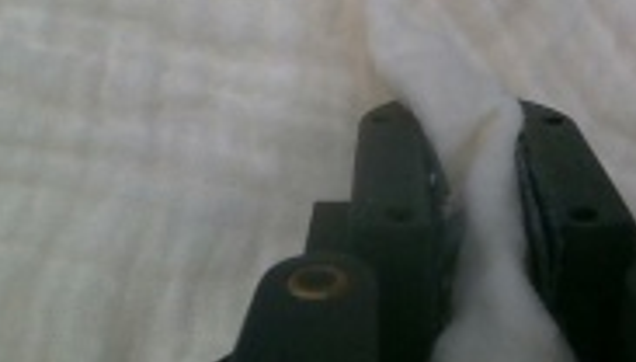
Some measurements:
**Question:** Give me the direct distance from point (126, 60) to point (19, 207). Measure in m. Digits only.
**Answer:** 0.027

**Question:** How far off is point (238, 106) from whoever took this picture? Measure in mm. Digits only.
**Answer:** 120

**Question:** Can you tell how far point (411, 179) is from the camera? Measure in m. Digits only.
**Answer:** 0.084

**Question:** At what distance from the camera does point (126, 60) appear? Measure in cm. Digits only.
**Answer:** 12.0

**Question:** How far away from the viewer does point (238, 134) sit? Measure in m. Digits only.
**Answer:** 0.119

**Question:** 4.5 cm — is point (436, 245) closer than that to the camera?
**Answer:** no

